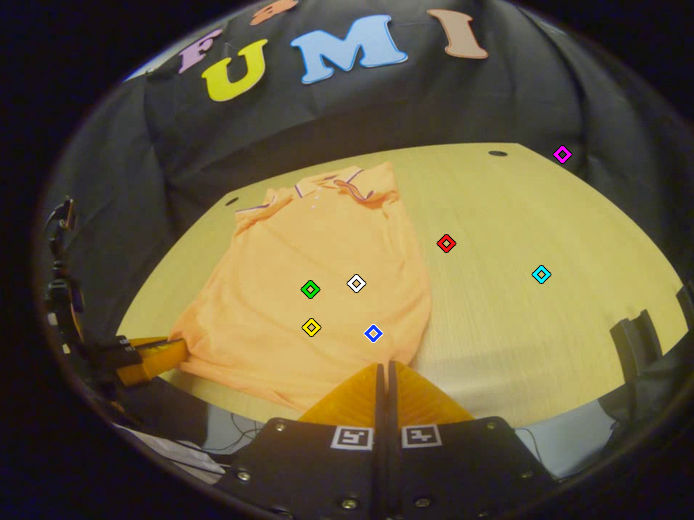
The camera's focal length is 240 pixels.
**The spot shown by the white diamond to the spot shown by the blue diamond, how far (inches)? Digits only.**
2.9

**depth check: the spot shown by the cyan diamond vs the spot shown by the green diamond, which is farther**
spot shown by the green diamond

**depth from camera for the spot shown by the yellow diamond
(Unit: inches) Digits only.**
8.7

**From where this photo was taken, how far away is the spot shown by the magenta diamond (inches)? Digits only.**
16.6

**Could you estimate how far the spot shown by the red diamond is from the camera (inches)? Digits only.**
10.2

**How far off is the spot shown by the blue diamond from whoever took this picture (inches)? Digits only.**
7.7

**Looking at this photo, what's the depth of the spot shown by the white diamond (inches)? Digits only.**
10.0

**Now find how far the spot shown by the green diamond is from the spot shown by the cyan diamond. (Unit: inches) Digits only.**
10.3

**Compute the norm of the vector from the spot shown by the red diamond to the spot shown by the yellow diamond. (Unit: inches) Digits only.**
7.4

